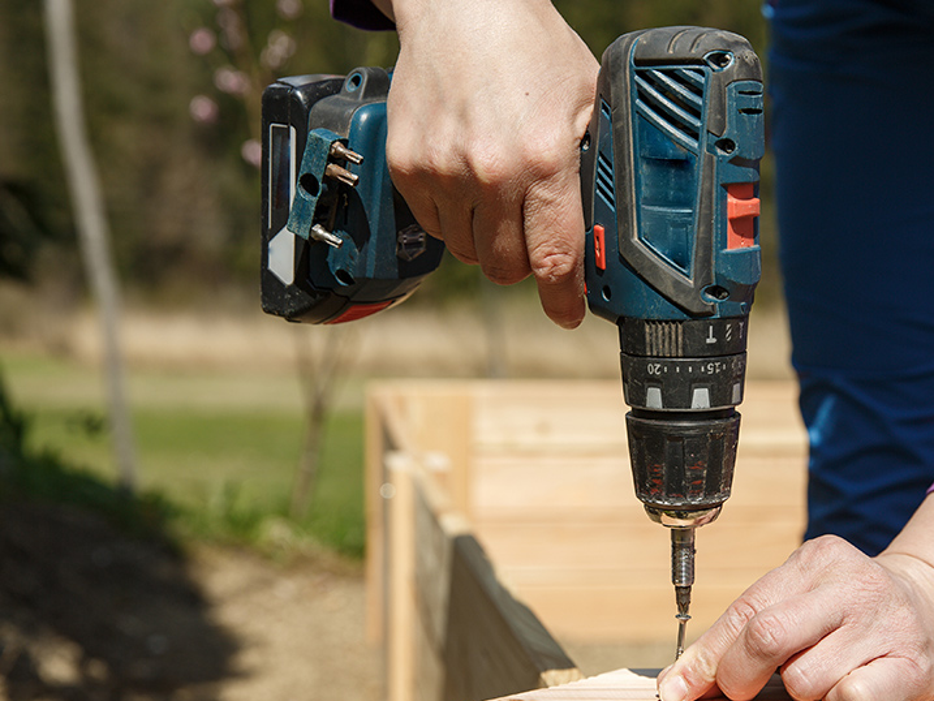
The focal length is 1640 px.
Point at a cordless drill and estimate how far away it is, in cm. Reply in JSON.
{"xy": [635, 246], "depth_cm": 60.5}
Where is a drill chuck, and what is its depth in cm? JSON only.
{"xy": [683, 413], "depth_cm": 60.8}
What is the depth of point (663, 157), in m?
0.595
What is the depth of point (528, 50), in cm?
58.6
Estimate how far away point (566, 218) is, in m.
0.620
